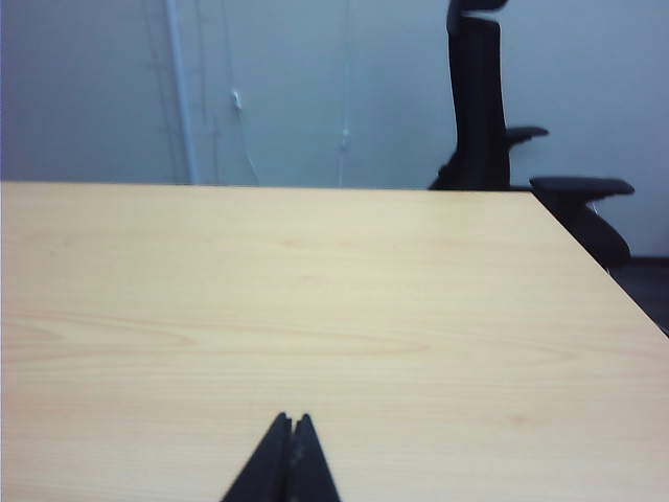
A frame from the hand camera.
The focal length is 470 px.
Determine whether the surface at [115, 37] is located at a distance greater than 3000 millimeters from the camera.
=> no
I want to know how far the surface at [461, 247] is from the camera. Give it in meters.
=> 0.564 meters
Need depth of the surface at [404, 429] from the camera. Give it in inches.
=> 12.5 inches
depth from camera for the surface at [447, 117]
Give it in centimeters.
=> 186.4 centimeters
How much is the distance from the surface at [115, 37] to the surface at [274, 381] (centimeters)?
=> 180.9 centimeters
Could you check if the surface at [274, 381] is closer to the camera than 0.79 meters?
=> yes
